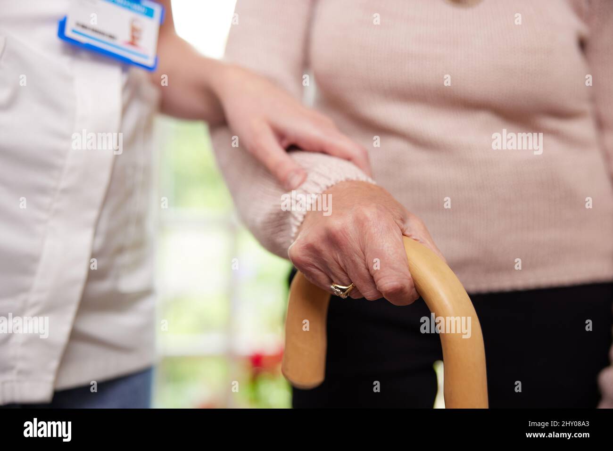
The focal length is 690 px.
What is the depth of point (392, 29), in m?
0.611
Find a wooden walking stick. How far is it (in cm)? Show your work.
Location: (437, 302)
Opposite edges: (285, 324), (482, 336)
Size in pixels = sqrt((482 - 285)^2 + (336 - 324)^2) = 197 px
Real size ≈ 12.5 cm
Distance = focal length * real size / size in pixels = 690 * 12.5 / 197 = 43.8 cm
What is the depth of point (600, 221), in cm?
63.2
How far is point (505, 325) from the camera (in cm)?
61.1
